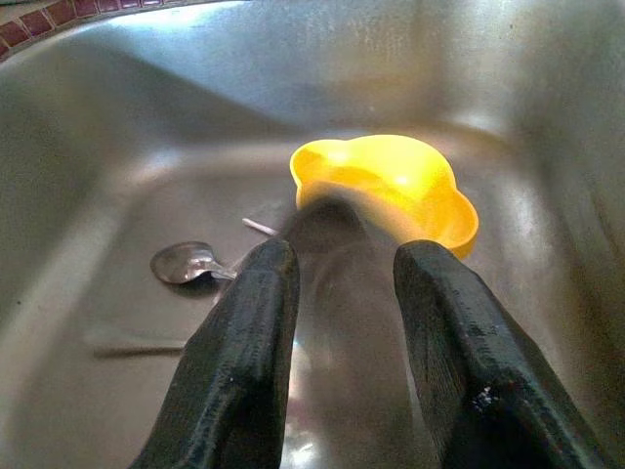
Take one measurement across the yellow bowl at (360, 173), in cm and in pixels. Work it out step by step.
Real size ~ 13.8 cm
Opposite edges: (295, 151), (477, 214)
Apparent size = sqrt((477 - 295)**2 + (214 - 151)**2) = 193 px
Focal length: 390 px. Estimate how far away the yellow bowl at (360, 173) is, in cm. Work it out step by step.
Distance from the camera = focal length * real size / apparent size = 390 * 13.8 / 193 = 27.9 cm
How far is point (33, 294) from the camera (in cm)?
29.2
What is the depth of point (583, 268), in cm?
20.7
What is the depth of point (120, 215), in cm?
35.1
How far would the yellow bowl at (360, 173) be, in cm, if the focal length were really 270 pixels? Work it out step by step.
Distance from the camera = focal length * real size / apparent size = 270 * 13.8 / 193 = 19.3 cm
